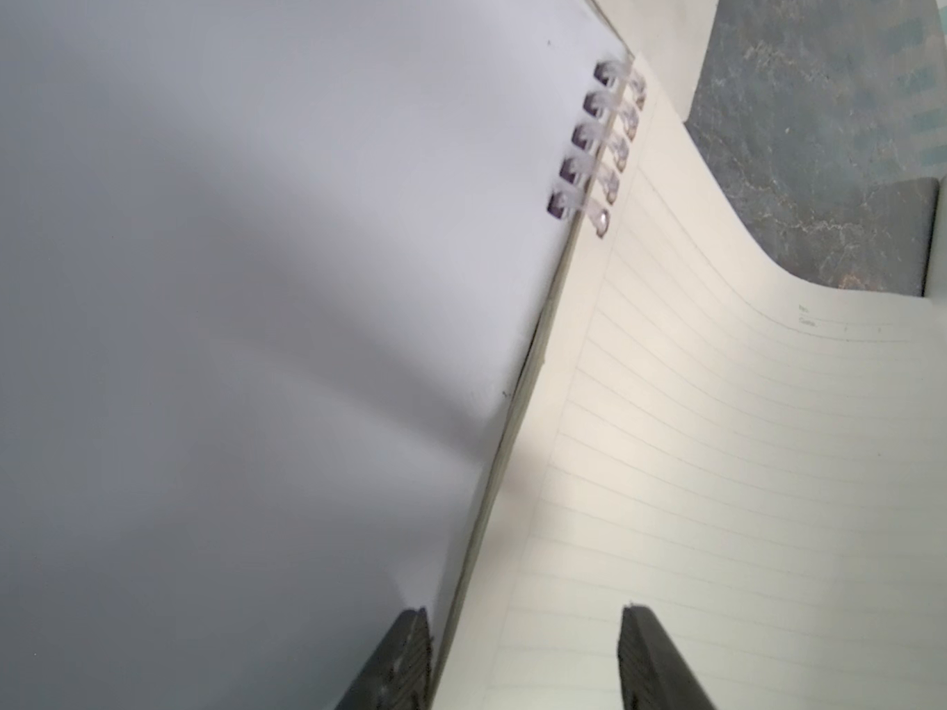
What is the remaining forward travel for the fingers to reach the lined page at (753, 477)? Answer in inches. approx. 3.7 in
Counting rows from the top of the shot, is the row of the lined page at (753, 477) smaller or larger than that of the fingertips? smaller
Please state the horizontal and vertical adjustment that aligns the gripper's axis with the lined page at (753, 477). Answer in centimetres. 9.9 cm to the right, 3.5 cm down
